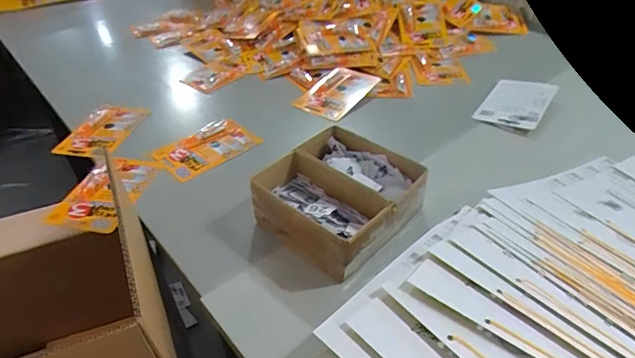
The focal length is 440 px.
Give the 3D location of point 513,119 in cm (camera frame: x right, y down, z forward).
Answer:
(34.0, -10.3, 76.9)

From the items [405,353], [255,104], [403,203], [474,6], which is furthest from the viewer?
[474,6]

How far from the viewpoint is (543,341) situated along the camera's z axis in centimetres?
38.0

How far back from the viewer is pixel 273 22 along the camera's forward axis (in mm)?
986

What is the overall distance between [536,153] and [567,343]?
16.53 inches

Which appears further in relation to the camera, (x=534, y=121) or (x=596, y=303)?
(x=534, y=121)

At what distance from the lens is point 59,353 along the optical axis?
35.6 cm

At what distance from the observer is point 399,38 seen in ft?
3.225

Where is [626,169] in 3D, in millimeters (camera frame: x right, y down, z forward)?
(460, -15, 658)

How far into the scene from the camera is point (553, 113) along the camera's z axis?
772mm

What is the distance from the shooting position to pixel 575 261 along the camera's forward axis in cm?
46.8

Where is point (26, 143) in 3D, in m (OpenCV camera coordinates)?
(-1.286, -0.156, 1.955)

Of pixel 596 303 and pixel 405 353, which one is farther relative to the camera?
pixel 596 303

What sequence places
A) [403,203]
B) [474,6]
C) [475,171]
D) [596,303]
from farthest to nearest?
[474,6]
[475,171]
[403,203]
[596,303]

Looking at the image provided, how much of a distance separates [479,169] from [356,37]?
1.376 ft

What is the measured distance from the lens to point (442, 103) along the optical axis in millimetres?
854

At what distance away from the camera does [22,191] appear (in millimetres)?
1884

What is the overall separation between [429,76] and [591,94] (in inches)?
11.33

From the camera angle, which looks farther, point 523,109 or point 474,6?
point 474,6

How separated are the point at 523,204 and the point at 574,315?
186mm

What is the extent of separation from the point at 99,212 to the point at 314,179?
32.0cm

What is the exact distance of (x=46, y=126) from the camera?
79.29 inches

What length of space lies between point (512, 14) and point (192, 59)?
78.1cm
